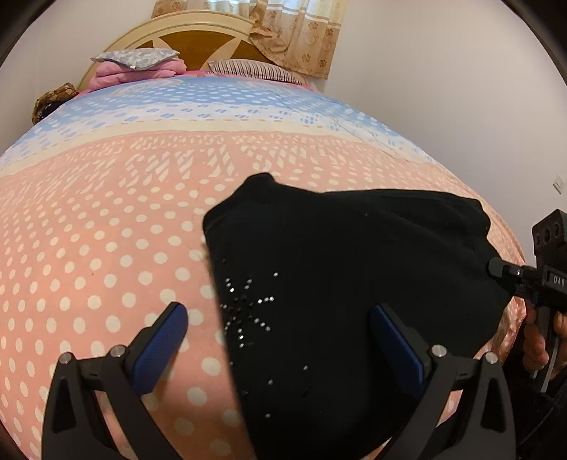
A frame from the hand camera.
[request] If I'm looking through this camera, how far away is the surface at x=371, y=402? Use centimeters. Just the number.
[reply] 7.8
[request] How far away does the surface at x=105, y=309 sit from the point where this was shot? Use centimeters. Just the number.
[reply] 8.6
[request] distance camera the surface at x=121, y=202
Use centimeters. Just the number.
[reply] 15.1
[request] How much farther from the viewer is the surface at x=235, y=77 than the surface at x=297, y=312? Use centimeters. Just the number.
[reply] 87.9
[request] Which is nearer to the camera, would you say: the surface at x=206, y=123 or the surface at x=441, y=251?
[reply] surface at x=441, y=251
